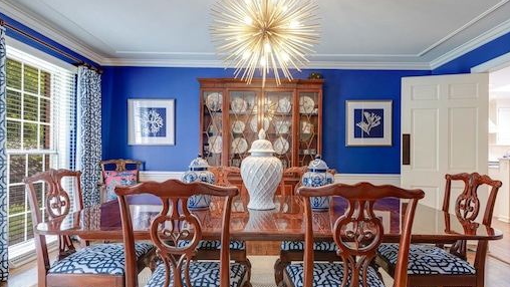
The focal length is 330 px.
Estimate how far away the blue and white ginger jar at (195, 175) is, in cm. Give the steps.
Endpoints: (193, 159), (206, 208)
Actual size ≈ 31.4 cm
Apparent size = sqrt((206 - 193)^2 + (208 - 159)^2) = 51 px
Distance from the camera = focal length * actual size / apparent size = 330 * 31.4 / 51 = 203.2 cm
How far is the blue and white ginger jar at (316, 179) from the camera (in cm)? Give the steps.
Endpoints: (309, 163), (328, 207)
Actual size ≈ 29.5 cm
Apparent size = sqrt((328 - 309)^2 + (207 - 163)^2) = 48 px
Distance from the camera = focal length * actual size / apparent size = 330 * 29.5 / 48 = 202.8 cm
